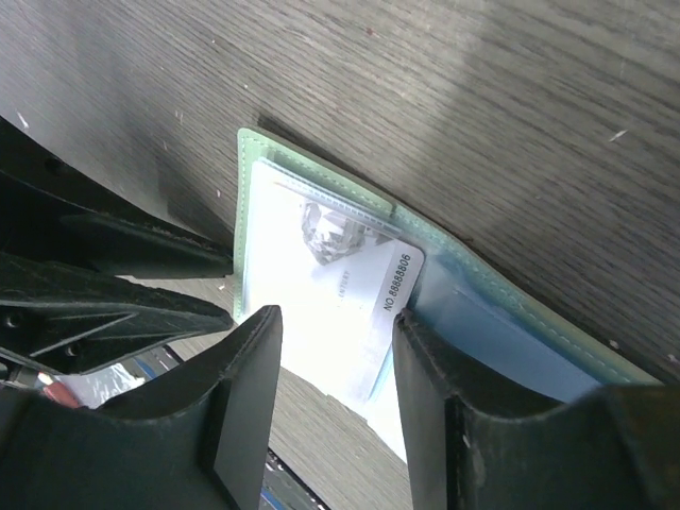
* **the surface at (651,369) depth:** 0.11 meters.
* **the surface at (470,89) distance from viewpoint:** 0.10 meters.
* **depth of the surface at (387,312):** 0.15 meters.
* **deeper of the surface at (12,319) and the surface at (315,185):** The surface at (12,319).
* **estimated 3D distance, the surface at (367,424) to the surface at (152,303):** 0.10 meters.
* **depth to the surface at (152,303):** 0.17 meters.
